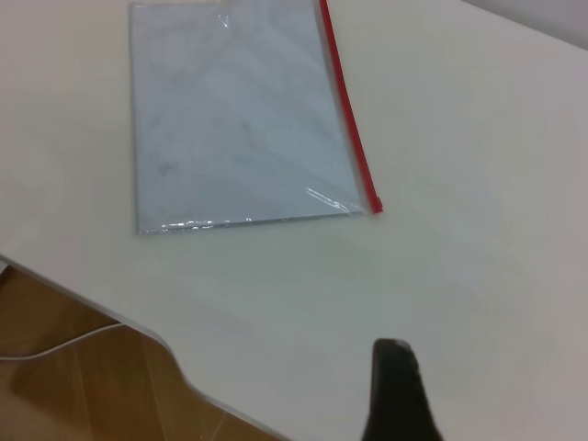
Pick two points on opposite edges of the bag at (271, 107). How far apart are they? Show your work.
Actual span ≈ 23.4 cm
Edges: (131, 119), (348, 101)
Span in the image = √((348 − 131)² + (119 − 101)²) = 218 px
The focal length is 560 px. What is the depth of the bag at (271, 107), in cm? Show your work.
Distance = focal length × actual span / span in the image = 560 × 23.4 / 218 = 60.1 cm
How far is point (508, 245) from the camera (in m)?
0.55
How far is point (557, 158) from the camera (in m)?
0.61
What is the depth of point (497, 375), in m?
0.48
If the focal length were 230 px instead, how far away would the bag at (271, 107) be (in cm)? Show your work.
Distance = focal length × actual span / span in the image = 230 × 23.4 / 218 = 24.7 cm
